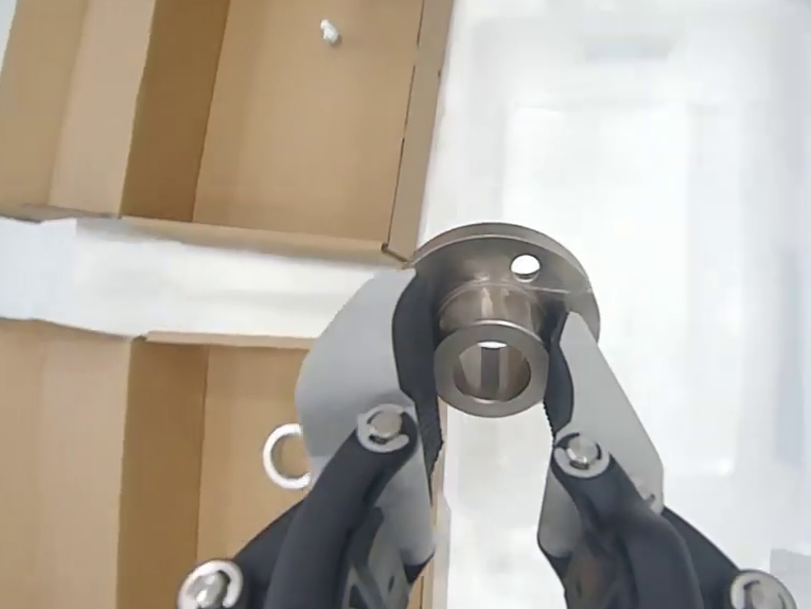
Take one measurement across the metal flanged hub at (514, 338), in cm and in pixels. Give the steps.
Real span ≈ 4.7 cm
Edge pixels: (490, 223), (529, 406)
Apparent span = sqrt((529 - 490)^2 + (406 - 223)^2) = 187 px
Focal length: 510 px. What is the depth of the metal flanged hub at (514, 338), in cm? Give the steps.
Depth = focal length * real span / apparent span = 510 * 4.7 / 187 = 12.8 cm
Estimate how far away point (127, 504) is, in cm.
36.3
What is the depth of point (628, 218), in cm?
37.2
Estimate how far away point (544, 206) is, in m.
0.38
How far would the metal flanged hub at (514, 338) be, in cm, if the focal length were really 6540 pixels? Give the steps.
Depth = focal length * real span / apparent span = 6540 * 4.7 / 187 = 164.4 cm
